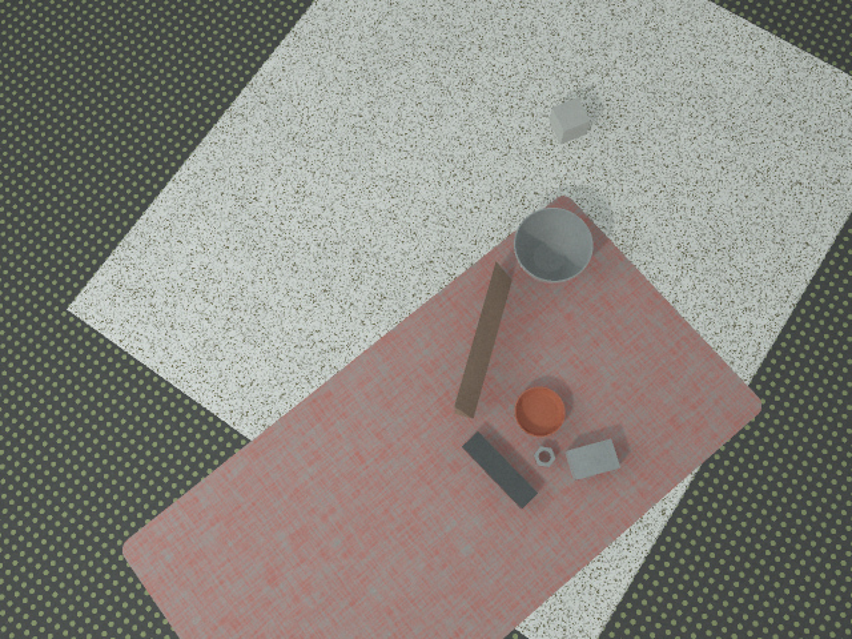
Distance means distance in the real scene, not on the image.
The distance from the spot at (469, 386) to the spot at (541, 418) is 84 mm.
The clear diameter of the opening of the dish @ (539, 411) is 49 mm.
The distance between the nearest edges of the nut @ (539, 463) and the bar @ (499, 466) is 20 mm.
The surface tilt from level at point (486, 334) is 68 deg.
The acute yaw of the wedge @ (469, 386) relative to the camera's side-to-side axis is 74 deg.
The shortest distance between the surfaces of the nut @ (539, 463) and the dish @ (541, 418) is 9 mm.
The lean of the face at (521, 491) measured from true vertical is 89 deg.
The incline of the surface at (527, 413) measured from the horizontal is 0 deg.
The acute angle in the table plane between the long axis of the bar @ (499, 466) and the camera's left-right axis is 46 deg.
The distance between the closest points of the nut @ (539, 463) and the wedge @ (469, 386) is 71 mm.
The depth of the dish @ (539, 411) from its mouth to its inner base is 12 mm.
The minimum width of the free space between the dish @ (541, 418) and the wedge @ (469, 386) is 39 mm.
